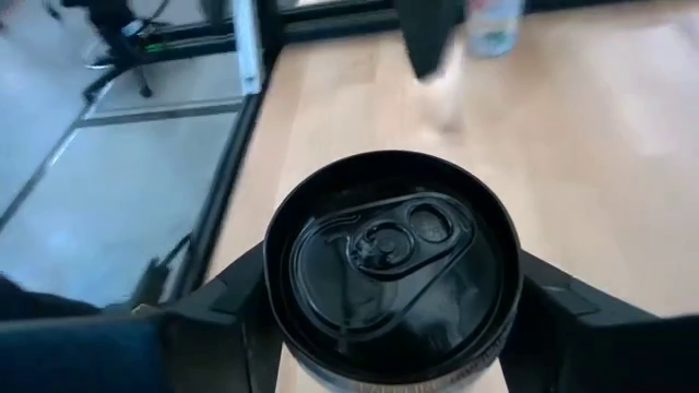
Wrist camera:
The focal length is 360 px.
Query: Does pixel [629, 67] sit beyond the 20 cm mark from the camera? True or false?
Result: true
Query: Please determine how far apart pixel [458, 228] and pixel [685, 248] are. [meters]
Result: about 0.281 m
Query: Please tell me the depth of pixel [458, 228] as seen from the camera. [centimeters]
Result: about 7.9 cm
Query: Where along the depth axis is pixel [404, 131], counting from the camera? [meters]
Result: about 0.373 m
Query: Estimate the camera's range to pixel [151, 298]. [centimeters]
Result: about 26.6 cm
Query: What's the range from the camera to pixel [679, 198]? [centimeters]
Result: about 27.6 cm
